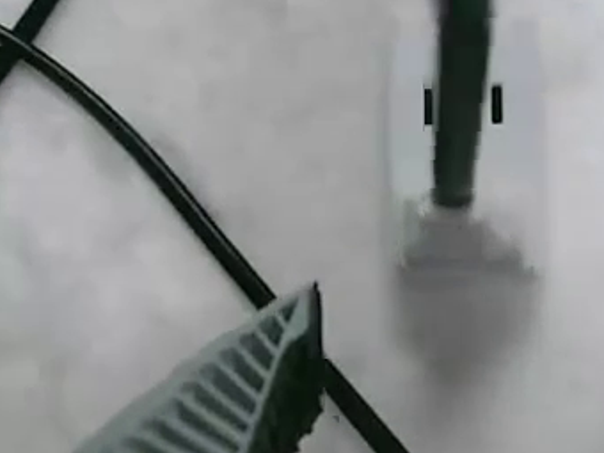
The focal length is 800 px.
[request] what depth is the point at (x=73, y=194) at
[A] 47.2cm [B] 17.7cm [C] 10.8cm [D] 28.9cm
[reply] B
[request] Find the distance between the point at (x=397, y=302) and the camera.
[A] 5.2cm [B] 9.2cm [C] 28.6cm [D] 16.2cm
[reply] D
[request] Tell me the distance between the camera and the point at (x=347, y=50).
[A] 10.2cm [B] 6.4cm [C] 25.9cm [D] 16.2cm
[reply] D
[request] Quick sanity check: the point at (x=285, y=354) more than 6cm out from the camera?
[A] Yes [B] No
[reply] A
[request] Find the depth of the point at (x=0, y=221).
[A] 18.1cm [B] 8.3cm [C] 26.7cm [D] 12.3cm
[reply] A
